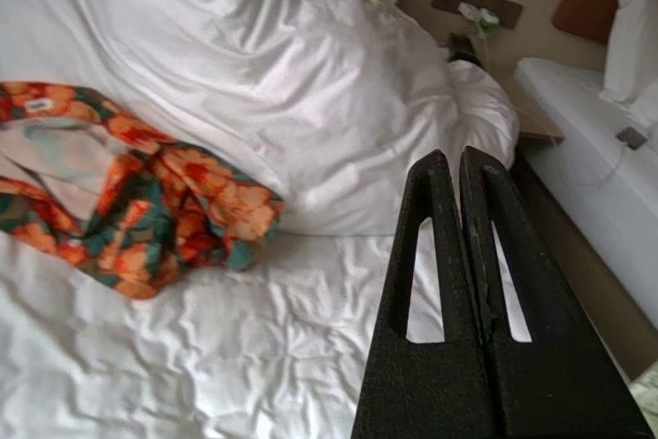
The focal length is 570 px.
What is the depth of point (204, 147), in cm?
84.1
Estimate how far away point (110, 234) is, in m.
0.72
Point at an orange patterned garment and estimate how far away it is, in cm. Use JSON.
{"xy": [114, 195], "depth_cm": 70.8}
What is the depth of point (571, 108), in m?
1.85
